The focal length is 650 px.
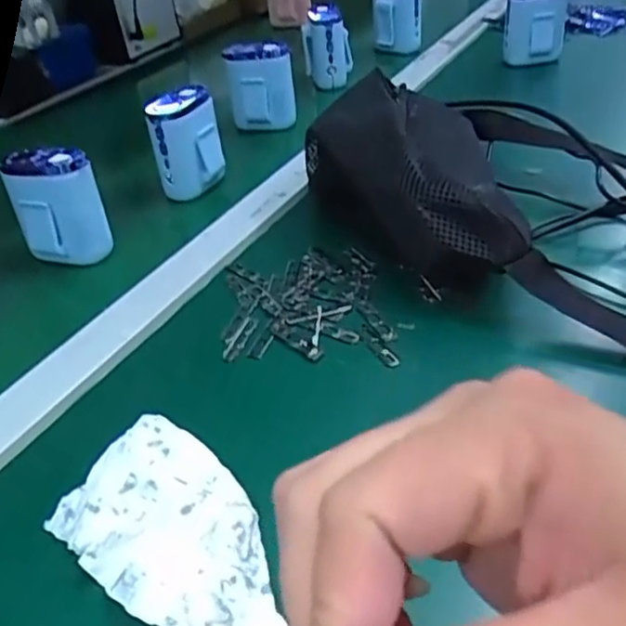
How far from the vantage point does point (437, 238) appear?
404mm

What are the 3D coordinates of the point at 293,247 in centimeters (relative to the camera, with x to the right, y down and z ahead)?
(-1.5, -5.0, 50.0)

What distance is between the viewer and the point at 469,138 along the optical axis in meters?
0.524

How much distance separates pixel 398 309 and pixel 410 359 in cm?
5.2

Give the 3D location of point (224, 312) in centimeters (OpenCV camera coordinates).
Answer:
(-5.9, 0.0, 43.8)

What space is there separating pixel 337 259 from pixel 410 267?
0.062 m

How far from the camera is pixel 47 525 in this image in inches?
12.25

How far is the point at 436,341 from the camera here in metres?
0.405

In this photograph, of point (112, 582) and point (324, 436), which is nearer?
point (112, 582)

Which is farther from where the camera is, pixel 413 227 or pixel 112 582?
pixel 413 227

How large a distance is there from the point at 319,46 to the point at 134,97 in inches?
12.36

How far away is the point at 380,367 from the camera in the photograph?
38.6 cm

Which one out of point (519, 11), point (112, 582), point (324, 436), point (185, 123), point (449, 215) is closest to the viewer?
point (112, 582)

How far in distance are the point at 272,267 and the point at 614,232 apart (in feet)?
0.853

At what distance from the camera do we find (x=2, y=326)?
0.471 m

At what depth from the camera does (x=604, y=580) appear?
11.6 centimetres

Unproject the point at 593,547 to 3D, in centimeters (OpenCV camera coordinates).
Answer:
(5.1, 4.3, 12.0)

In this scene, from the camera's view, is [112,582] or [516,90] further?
[516,90]

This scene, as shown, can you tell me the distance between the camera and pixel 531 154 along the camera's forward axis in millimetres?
543

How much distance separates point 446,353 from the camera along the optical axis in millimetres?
397

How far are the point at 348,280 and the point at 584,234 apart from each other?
188mm

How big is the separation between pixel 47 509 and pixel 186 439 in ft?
0.240

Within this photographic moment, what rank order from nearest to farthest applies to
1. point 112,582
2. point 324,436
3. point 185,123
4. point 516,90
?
point 112,582, point 324,436, point 185,123, point 516,90
